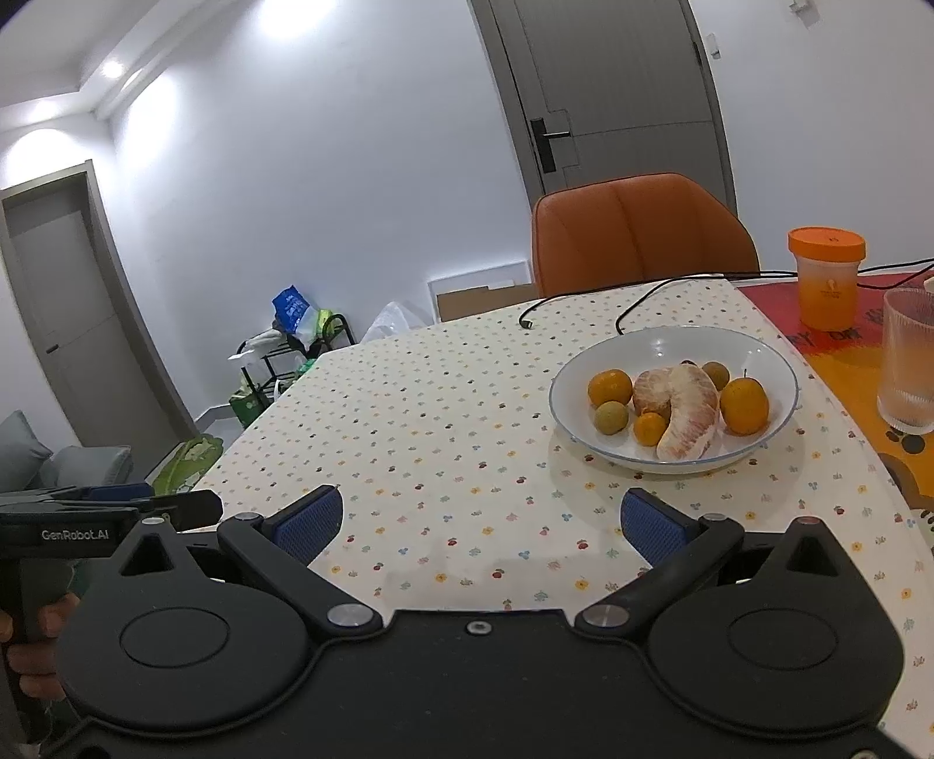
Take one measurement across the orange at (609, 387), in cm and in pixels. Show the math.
Real size ≈ 3.8 cm
Opposite edges: (587, 390), (632, 385)
Apparent size = √((632 - 587)² + (390 - 385)²) = 45 px
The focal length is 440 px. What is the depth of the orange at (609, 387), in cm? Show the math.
Depth = focal length · real size / apparent size = 440 · 3.8 / 45 = 37.2 cm
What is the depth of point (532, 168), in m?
1.593
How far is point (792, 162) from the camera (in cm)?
93.5
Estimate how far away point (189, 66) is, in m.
1.463
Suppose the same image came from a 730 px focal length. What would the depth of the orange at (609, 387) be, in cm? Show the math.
Depth = focal length · real size / apparent size = 730 · 3.8 / 45 = 61.6 cm
